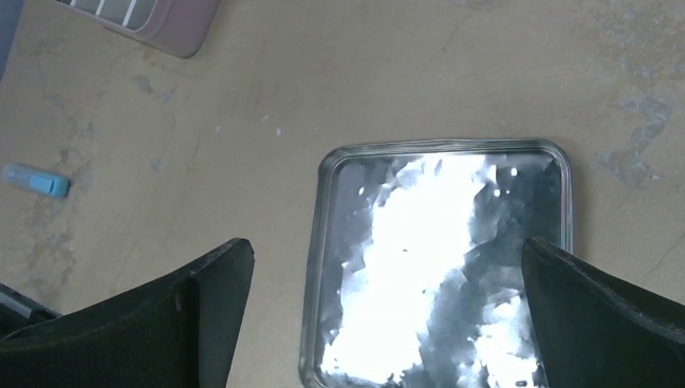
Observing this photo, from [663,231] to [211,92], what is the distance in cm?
39.3

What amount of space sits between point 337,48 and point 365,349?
24.2cm

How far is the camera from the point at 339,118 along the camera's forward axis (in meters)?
0.377

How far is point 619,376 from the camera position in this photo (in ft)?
0.265

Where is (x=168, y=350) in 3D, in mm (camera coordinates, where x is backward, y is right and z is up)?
(-96, -35, -32)

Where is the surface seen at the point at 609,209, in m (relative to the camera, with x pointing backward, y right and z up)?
(-0.265, 0.164, -0.010)

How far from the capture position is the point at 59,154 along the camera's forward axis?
1.862 feet

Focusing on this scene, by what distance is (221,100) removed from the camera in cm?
44.8

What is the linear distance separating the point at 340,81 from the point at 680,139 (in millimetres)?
246

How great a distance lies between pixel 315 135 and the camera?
1.268 ft

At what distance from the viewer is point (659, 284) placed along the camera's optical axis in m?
0.246

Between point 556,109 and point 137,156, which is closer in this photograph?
point 556,109

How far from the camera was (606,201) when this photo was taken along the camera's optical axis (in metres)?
0.267

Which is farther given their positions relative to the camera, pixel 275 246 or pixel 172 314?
pixel 275 246

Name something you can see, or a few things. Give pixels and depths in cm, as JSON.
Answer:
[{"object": "silver lid", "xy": [442, 277], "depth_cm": 30.9}]

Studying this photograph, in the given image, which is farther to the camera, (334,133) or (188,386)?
(334,133)

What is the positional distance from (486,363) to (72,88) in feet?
1.814

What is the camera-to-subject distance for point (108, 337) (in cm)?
7.8
